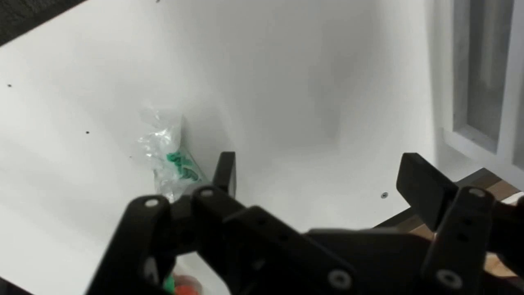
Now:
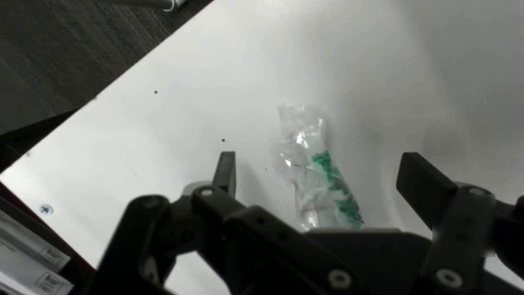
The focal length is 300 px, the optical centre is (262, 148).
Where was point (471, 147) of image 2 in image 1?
[290, 150]
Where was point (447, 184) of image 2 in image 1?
on the gripper
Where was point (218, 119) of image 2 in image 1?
[80, 113]
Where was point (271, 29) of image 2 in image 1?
[134, 42]
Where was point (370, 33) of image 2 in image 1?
[221, 60]
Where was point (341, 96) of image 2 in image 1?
[196, 106]
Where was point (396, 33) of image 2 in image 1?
[241, 63]
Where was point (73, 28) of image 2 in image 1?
out of view
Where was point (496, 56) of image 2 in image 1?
[310, 90]
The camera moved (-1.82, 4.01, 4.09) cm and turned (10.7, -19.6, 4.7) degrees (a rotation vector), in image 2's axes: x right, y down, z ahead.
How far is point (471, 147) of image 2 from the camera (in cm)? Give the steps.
Same point in image 1: (290, 150)
Lens distortion: small
With the camera's turn undone = (290, 150) rotated by (-10.7, 19.6, -4.7) degrees = (406, 203)
Parallax in x = 406 - 471 = -65 px
Pixels from centre = 406 - 262 = 144 px
Depth = (focal length · move right - pixels from centre · move ahead) / parallax = (300 · (-1.82) - 144 · 4.09) / (-65) = (-546 - 588.96) / (-65) = -1134.96 / (-65) = 17.5 cm
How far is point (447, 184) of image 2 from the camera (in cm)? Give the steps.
Same point in image 1: it moves with the camera, so can't triangulate
Depth by eye ≈ 12.5 cm
